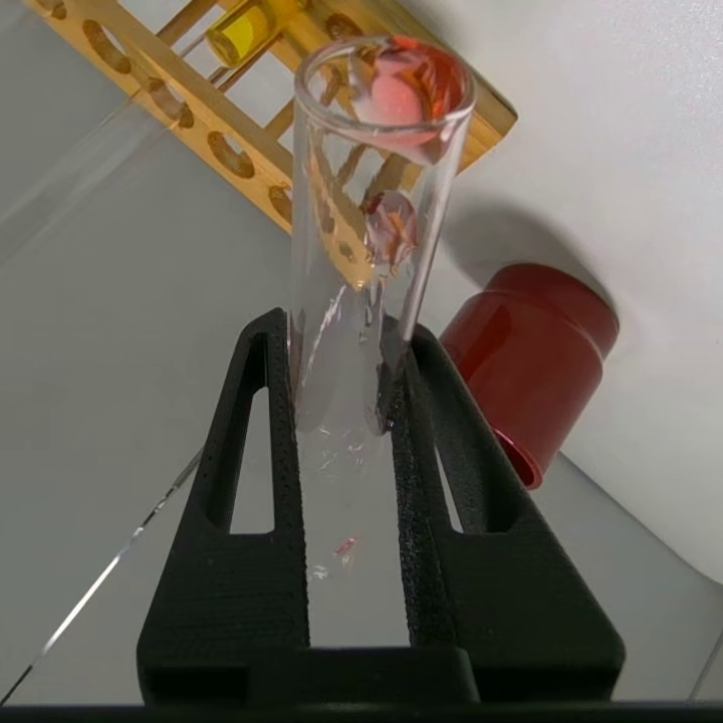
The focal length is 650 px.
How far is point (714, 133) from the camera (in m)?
0.21
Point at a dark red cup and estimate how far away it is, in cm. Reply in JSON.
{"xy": [528, 337], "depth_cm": 30.3}
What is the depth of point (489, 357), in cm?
30.1
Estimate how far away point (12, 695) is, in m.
0.40
